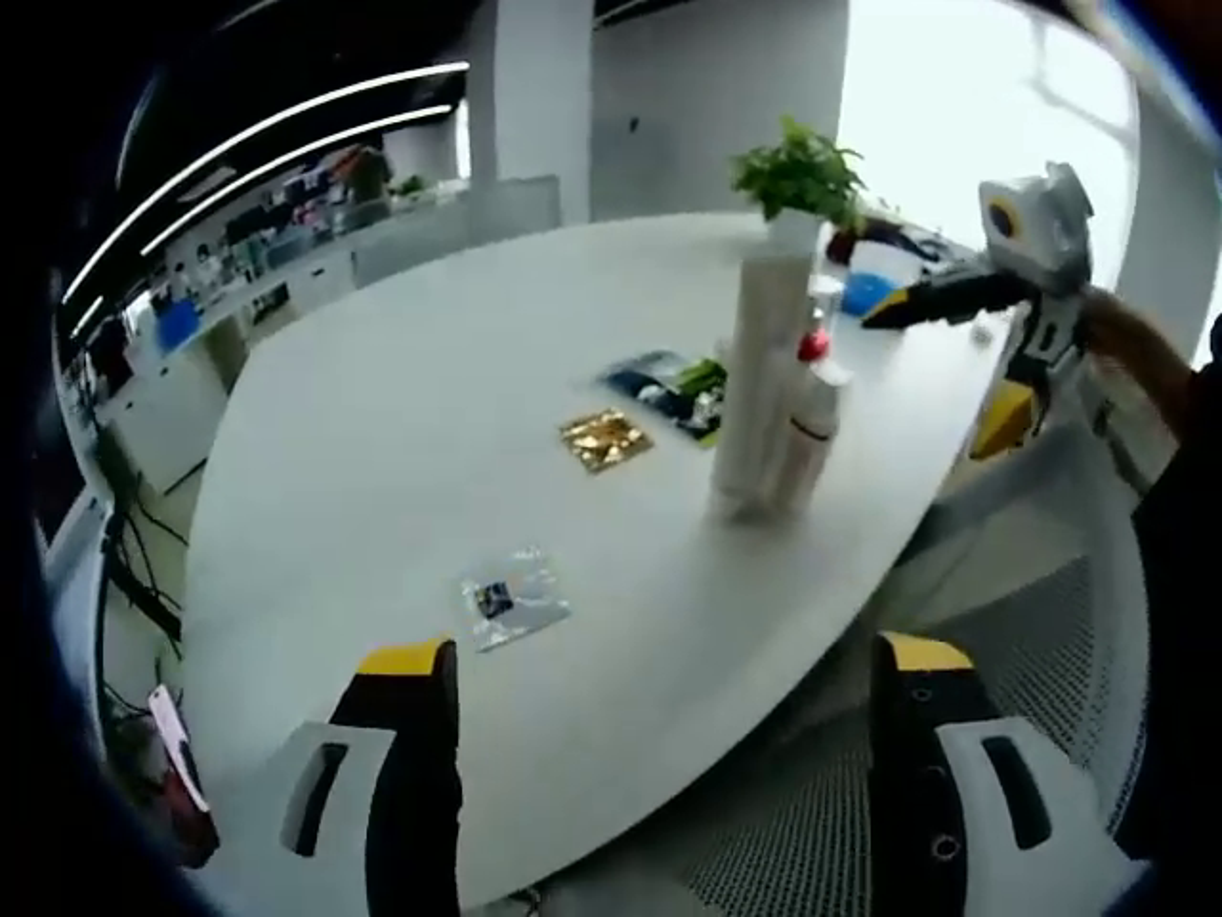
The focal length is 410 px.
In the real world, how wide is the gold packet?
Approximately 0.06 m
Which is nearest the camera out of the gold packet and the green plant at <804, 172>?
The gold packet
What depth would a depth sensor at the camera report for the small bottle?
Approximately 0.24 m
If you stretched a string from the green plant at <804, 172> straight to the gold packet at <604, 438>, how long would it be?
Approximately 0.90 m
